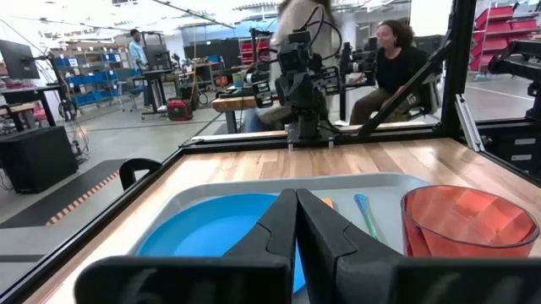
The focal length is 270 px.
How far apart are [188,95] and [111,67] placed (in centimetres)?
149.2

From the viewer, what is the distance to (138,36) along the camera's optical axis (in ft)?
16.629

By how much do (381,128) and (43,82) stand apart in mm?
4587

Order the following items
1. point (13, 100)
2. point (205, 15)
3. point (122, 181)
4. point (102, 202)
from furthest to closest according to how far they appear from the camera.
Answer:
point (205, 15)
point (13, 100)
point (102, 202)
point (122, 181)

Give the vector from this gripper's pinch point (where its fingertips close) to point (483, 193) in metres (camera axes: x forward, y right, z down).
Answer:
(0.138, 0.183, 0.017)

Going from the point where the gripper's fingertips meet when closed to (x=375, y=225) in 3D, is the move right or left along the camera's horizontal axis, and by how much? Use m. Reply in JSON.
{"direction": "right", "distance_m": 0.141}

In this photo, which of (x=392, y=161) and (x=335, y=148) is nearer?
(x=392, y=161)

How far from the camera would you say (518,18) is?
523.8cm

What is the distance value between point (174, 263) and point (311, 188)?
49.7 centimetres

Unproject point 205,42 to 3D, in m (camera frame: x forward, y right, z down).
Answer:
(5.263, -1.283, -2.159)

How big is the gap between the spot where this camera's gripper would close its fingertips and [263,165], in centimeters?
55.6

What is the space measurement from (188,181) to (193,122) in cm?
442.9

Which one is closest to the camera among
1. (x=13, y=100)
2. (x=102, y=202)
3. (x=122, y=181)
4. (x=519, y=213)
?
(x=519, y=213)

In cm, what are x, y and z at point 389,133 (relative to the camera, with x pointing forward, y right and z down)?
(74.0, 31.7, -5.8)

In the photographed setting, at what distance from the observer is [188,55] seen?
5.374m

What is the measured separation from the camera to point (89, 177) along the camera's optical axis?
2.951m

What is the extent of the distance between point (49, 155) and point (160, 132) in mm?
1721

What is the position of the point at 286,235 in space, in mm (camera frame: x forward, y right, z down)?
(68, 3, 20)

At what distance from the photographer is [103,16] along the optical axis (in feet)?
16.058

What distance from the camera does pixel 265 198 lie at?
1.560 feet

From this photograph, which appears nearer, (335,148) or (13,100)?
(335,148)

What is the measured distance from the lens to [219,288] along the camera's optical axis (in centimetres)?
3.6

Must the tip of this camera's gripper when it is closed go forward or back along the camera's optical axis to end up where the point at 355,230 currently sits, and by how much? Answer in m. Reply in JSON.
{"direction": "back", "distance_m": 0.039}

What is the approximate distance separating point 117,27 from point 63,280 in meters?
5.885

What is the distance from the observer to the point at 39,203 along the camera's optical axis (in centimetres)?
246.5

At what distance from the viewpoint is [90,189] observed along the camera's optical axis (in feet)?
8.741

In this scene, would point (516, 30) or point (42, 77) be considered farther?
point (516, 30)
